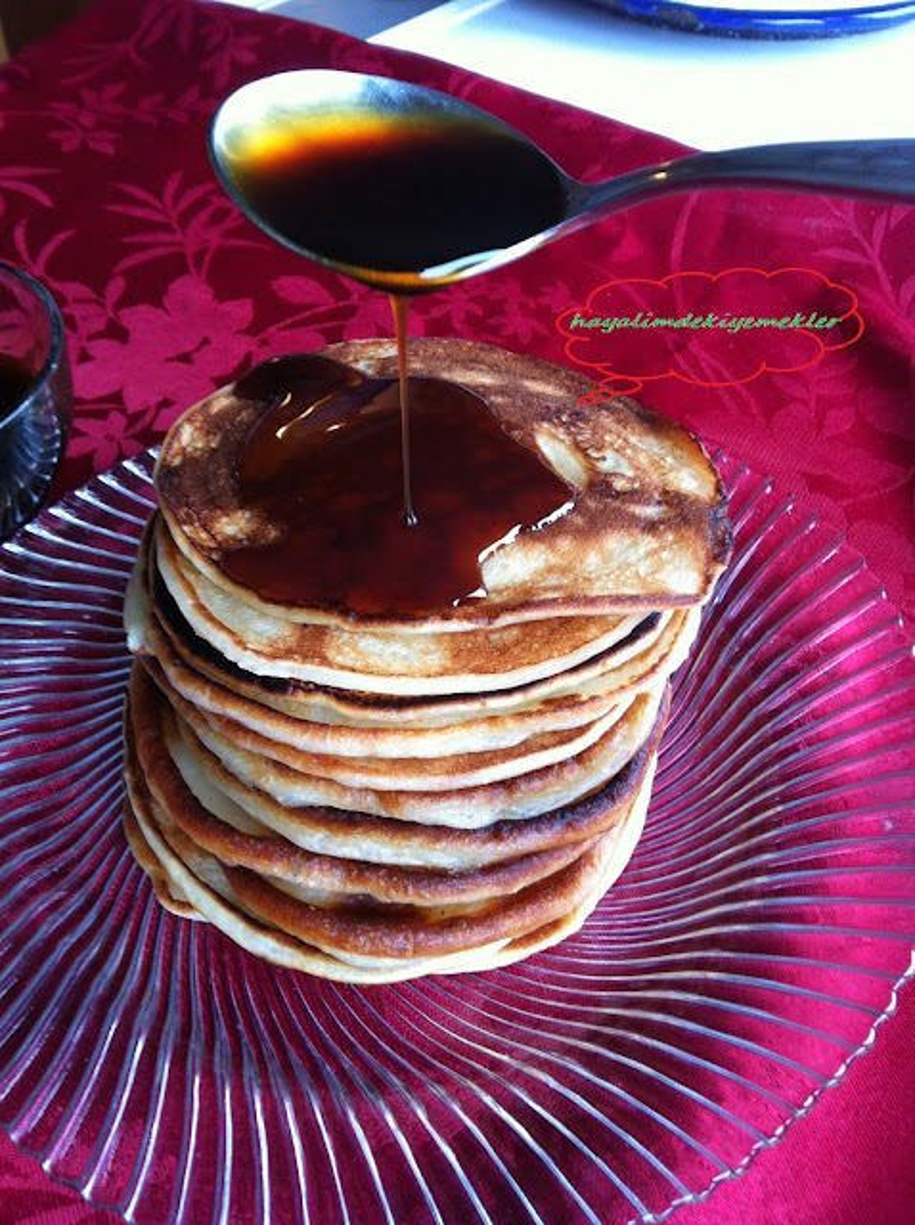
Of the top pancake located at (529, 573) and the spot at pixel (35, 580), the one sitting further away is the spot at pixel (35, 580).
The segment joining the syrup stream located at (404, 399) and the top pancake located at (529, 573) has a length of 3.9 cm.
From the spot at pixel (536, 632) to the spot at pixel (35, 580) it is 12.8 cm.
The z-distance from the camera to the syrup stream is 33.0 cm.
